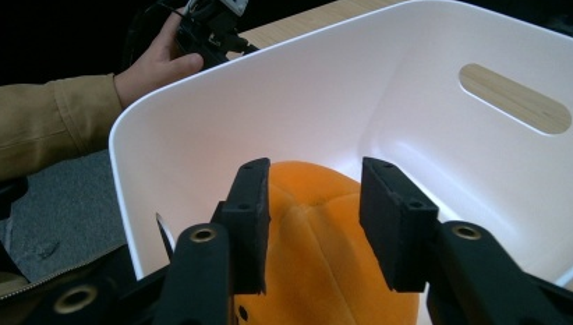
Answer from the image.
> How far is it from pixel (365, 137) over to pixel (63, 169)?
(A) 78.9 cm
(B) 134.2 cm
(B) 134.2 cm
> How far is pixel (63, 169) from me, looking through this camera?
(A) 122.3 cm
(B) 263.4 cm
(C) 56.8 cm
(A) 122.3 cm
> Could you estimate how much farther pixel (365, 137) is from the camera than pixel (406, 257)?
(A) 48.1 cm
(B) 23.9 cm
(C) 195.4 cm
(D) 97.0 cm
(B) 23.9 cm
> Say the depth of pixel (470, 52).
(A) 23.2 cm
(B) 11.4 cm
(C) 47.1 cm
(A) 23.2 cm
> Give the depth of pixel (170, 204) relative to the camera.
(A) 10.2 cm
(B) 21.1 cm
(B) 21.1 cm
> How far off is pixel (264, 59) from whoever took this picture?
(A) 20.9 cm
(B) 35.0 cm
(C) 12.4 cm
(A) 20.9 cm
